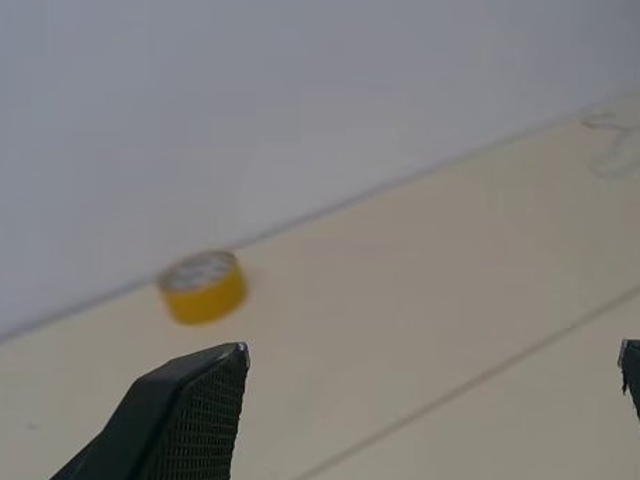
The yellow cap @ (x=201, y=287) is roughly 8 cm across.
